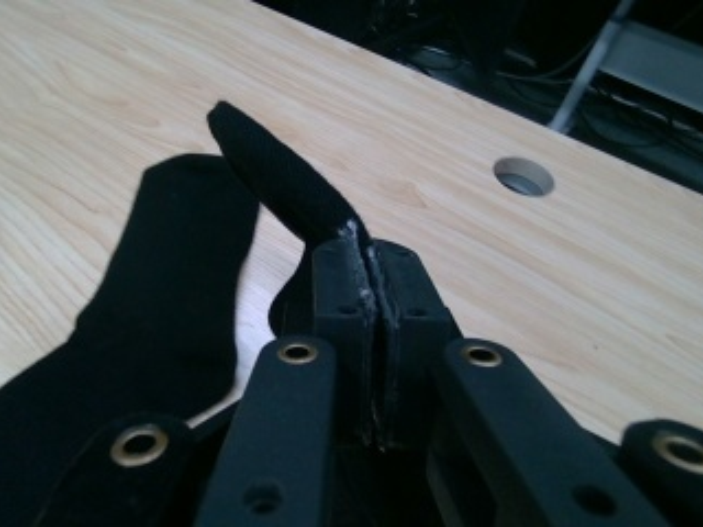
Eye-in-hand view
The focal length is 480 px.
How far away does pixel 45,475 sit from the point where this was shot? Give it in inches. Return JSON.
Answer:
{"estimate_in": 7.9}
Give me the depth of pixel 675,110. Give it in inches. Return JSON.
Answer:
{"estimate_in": 63.7}
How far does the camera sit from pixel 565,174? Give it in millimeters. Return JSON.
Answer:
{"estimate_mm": 404}
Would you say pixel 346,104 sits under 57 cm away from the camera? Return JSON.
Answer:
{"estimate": true}
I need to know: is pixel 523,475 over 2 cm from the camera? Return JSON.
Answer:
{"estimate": true}
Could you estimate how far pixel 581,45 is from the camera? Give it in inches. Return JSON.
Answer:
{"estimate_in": 63.1}
